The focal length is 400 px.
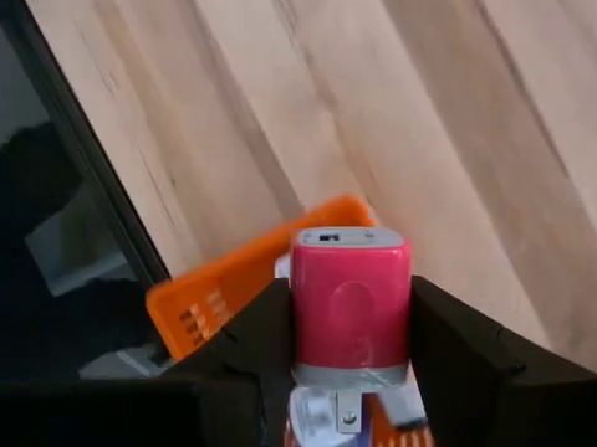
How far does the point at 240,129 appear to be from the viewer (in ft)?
0.782

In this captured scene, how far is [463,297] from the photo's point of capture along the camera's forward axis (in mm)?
220

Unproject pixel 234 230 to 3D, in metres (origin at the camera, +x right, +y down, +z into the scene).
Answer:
(-0.039, 0.004, 0.248)

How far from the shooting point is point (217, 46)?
0.771ft

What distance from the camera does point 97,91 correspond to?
257 mm

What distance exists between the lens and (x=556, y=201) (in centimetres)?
20.2

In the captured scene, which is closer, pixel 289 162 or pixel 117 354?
pixel 289 162

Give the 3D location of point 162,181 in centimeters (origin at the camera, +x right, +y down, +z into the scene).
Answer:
(-8.4, -2.6, 25.5)

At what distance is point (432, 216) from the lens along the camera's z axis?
21.9cm

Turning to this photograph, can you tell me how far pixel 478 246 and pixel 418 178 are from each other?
0.050m

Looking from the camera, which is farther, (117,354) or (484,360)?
(117,354)

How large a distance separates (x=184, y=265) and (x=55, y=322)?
4.41 inches

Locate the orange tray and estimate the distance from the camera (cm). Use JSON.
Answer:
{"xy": [236, 288], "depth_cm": 24.5}

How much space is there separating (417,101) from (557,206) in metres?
0.092

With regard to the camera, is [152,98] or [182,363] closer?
[182,363]

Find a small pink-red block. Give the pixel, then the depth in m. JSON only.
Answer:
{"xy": [348, 296], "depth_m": 0.089}

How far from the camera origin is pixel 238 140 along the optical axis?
0.240 metres

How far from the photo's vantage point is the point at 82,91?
10.21 inches

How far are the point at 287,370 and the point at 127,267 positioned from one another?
21.1 cm
